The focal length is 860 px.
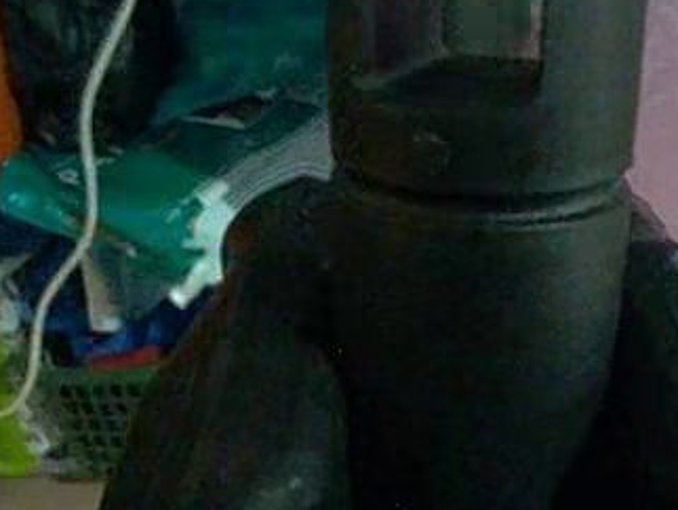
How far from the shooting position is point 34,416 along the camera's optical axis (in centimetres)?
96.1

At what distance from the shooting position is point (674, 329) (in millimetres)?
66

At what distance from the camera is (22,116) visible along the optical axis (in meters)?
0.719

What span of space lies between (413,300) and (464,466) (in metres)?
0.014

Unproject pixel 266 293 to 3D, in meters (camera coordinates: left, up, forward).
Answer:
(0.006, -0.003, 0.068)

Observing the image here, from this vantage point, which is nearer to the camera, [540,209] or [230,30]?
[540,209]

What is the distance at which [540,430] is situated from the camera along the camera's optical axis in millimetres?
66

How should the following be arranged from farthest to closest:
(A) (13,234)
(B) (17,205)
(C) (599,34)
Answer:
(A) (13,234) > (B) (17,205) > (C) (599,34)

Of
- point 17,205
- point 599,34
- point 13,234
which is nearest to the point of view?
point 599,34

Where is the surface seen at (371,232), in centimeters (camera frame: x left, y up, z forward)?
(-0.2, 0.2, 6.3)

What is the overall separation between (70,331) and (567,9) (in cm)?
87.3

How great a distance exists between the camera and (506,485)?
6.7 centimetres

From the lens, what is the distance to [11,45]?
26.13 inches

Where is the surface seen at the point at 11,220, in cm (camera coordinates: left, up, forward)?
(32.3, 3.6, 85.2)

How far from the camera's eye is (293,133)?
766mm

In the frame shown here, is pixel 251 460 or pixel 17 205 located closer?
pixel 251 460

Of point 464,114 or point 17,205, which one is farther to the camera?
point 17,205

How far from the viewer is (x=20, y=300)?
868mm

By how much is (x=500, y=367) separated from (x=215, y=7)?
776mm

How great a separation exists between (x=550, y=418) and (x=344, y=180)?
24 mm

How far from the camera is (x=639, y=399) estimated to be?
6.5 centimetres
